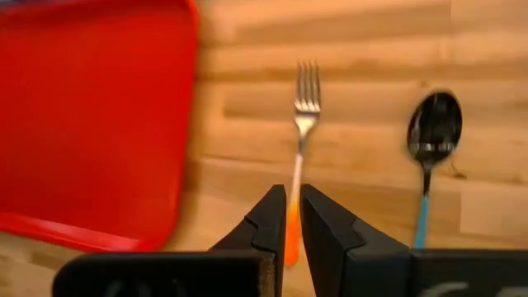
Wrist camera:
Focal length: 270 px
Prompt: Suppose the spoon at 435,124 was accidentally set down in the fork at 308,85's spot. To return it, should it go right or left in this view?
Response: right

Prompt: If a pointer landed on the spoon at 435,124 when it was meant for the fork at 308,85, which direction would correct it, right or left?
Response: left

Prompt: To centre the blue handle at 424,207 by extending the frame, which side should I extend, right or left?
Response: right

Prompt: Taking x to grow rightward, would the offset dx = x_centre - x_object for the blue handle at 424,207 be negative or positive?
Response: negative

